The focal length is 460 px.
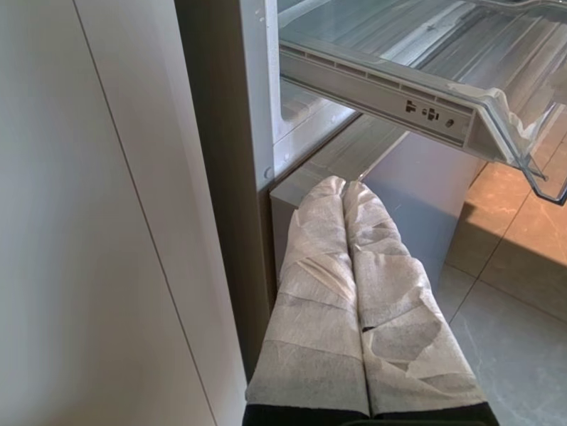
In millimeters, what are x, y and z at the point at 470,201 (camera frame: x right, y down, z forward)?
(627, -40, 1527)

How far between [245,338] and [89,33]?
16.77 inches

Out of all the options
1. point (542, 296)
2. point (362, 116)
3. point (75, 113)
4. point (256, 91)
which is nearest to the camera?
point (75, 113)

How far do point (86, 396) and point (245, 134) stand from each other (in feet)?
0.771

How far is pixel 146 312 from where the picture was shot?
0.375 metres

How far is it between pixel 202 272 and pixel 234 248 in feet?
0.170

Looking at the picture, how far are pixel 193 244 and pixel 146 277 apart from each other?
0.054 meters

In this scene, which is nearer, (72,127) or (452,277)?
(72,127)

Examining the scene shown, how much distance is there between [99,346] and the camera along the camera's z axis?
1.122 feet

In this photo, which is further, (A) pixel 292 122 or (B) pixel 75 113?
(A) pixel 292 122

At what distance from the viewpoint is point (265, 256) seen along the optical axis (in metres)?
0.470

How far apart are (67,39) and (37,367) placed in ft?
0.669

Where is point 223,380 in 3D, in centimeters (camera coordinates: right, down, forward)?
(-7.3, 20.2, 55.7)

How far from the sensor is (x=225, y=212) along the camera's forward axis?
0.437 metres

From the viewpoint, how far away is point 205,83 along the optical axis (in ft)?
1.139

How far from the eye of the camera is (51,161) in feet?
0.824

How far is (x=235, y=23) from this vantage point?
309 mm

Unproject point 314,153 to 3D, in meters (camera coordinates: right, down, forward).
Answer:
(0.031, -0.060, 0.468)

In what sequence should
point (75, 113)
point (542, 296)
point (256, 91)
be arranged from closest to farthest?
1. point (75, 113)
2. point (256, 91)
3. point (542, 296)

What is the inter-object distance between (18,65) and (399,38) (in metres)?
0.411

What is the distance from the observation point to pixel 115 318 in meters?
0.346

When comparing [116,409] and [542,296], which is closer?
[116,409]

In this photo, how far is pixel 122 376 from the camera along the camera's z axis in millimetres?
379
